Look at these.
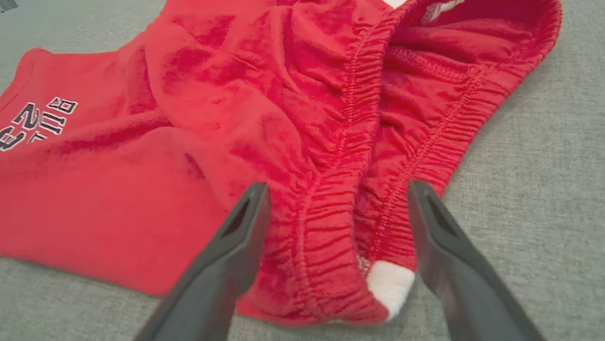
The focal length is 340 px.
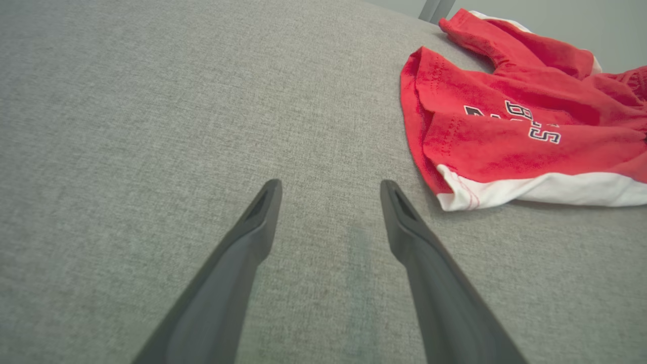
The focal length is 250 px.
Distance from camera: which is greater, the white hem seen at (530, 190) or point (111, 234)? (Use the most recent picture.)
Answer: The white hem seen at (530, 190) is the more distant one.
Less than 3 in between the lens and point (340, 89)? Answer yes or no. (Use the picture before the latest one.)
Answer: No
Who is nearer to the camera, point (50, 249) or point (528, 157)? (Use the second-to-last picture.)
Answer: That would be point (528, 157).
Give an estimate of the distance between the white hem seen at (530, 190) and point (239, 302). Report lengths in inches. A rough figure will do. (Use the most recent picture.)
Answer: roughly 7 in
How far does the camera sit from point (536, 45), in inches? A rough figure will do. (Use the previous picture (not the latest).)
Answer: Somewhere near 6 in.
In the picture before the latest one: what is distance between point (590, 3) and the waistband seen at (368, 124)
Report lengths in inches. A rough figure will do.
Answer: approx 7 in
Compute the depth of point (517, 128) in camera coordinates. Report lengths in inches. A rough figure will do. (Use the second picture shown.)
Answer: That's 6 in.
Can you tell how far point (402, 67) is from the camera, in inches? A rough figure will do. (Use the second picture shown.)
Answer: It's 9 in away.
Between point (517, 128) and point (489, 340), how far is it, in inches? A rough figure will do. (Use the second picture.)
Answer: Around 6 in, point to point.
